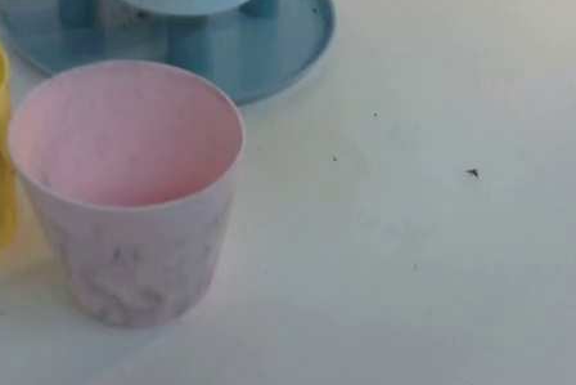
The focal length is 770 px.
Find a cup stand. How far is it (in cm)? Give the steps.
Position in the image: (59, 17)
Endpoints: (7, 40), (334, 12)
Size in the image = sqrt((334 - 7)^2 + (40 - 12)^2) = 328 px
True size ≈ 19.0 cm
Distance = focal length * true size / size in the image = 770 * 19.0 / 328 = 44.6 cm
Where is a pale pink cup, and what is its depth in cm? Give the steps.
Position in the image: (127, 147)
Endpoints: (93, 65), (198, 300)
Size in the image = sqrt((198 - 93)^2 + (300 - 65)^2) = 257 px
True size ≈ 10.2 cm
Distance = focal length * true size / size in the image = 770 * 10.2 / 257 = 30.6 cm
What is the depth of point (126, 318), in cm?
31.7
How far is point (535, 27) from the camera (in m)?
0.533
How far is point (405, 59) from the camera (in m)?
0.483
